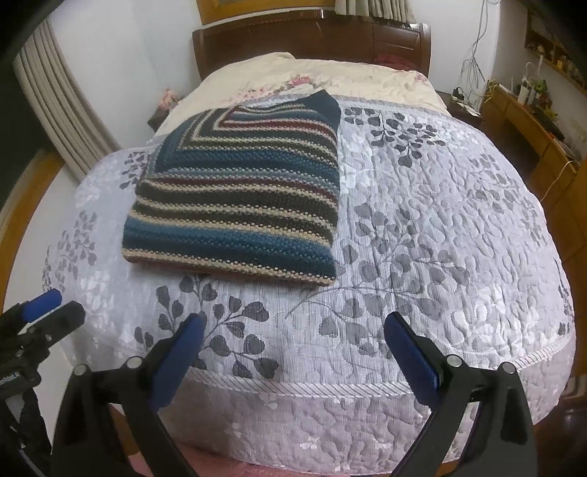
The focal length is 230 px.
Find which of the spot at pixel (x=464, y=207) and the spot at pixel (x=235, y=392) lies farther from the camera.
The spot at pixel (x=464, y=207) is more distant.
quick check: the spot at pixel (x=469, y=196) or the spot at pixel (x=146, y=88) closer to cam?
The spot at pixel (x=469, y=196) is the nearer one.
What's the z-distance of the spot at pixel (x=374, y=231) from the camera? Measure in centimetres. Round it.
About 26 cm from the camera.
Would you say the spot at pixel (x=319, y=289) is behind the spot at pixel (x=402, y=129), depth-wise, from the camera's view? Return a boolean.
False
